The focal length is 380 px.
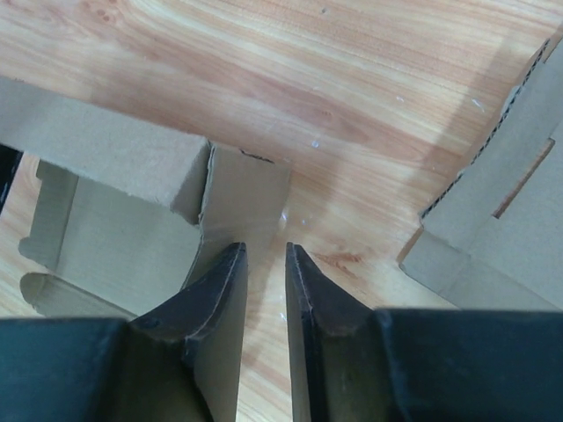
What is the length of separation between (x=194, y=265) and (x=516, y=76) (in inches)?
6.26

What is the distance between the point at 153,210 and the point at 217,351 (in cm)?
14.6

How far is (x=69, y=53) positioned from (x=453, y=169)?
0.739 feet

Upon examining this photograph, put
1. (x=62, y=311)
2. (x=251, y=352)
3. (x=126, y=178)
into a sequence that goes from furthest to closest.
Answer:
(x=62, y=311) → (x=251, y=352) → (x=126, y=178)

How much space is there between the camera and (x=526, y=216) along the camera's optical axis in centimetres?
17.0

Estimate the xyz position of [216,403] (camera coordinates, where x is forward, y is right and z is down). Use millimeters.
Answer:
(86, -15, 44)

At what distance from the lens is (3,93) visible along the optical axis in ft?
0.422

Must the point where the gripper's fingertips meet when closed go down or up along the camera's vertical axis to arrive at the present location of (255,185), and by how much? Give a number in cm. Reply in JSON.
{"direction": "up", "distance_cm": 2.7}

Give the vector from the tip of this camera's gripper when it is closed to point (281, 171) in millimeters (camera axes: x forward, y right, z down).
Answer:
(28, 12, -35)

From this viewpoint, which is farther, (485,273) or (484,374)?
(485,273)

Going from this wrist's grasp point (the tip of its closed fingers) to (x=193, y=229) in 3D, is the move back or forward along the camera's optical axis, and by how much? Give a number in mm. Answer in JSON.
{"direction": "forward", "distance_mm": 61}

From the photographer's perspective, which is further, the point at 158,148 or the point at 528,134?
the point at 528,134

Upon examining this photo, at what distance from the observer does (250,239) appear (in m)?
0.166

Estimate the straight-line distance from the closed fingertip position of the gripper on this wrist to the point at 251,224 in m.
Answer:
0.017

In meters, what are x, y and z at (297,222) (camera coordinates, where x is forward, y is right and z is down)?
(0.197, 0.008, 0.006)

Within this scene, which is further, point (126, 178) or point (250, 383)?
point (250, 383)

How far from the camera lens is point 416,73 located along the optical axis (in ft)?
0.582

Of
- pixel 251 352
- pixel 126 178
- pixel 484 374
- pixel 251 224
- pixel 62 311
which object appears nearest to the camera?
pixel 484 374

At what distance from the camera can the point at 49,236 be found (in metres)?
0.234

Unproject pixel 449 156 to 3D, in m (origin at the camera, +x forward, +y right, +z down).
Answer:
(0.177, 0.077, -0.025)

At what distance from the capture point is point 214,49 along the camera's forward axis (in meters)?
0.199

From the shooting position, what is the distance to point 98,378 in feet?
0.112

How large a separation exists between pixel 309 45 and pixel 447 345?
181mm

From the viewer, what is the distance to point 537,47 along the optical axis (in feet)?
0.543

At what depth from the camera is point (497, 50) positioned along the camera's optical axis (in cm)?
16.9

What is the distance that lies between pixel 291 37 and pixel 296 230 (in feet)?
0.322

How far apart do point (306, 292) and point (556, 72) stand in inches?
5.98
